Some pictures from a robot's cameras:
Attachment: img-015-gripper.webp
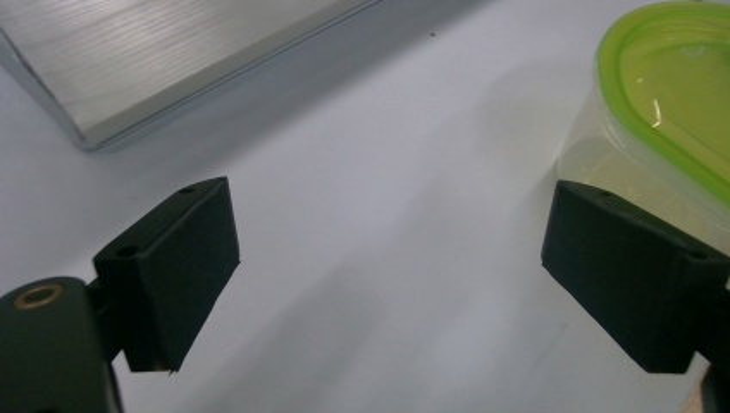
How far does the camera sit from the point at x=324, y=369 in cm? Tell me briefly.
It's about 13.1 centimetres away.
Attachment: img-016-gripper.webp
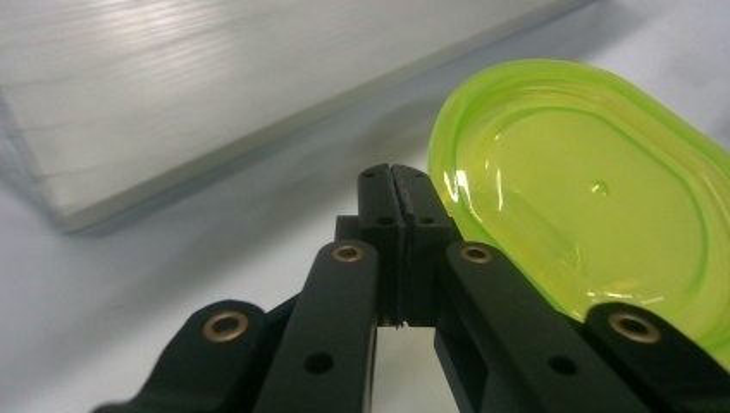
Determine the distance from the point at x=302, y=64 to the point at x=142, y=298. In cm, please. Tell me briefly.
Somewhere around 12.2 centimetres.
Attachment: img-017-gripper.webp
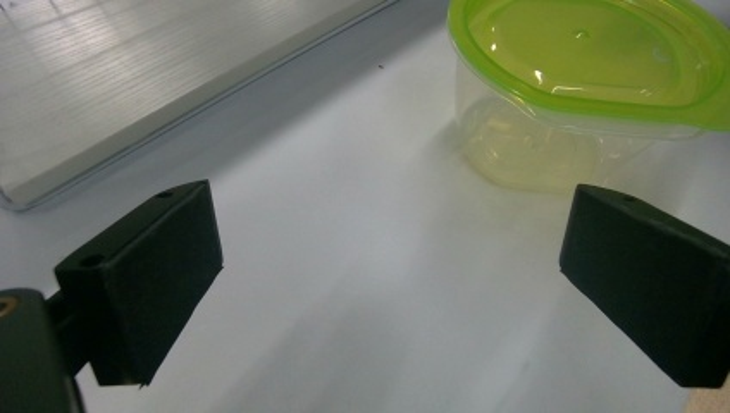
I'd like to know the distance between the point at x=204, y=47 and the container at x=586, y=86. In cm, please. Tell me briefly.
Roughly 19.3 centimetres.
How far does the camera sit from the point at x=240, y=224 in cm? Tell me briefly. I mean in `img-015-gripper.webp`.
Estimated at 15.7 centimetres.
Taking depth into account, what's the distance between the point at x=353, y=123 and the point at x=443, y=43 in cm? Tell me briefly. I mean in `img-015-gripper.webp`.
Approximately 8.6 centimetres.
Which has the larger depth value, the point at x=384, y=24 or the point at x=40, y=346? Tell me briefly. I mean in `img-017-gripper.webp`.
The farther one is the point at x=384, y=24.
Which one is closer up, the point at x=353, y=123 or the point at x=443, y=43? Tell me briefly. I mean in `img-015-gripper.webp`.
The closer one is the point at x=353, y=123.
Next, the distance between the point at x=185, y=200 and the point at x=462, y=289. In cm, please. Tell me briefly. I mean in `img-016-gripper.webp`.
12.3 centimetres or so.
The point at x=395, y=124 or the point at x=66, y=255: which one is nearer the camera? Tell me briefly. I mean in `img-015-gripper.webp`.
The point at x=66, y=255 is closer to the camera.
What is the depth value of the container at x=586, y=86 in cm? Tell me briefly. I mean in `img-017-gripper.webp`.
Depth: 12.4 centimetres.
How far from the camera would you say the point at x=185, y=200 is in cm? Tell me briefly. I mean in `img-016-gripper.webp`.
Roughly 15.0 centimetres from the viewpoint.
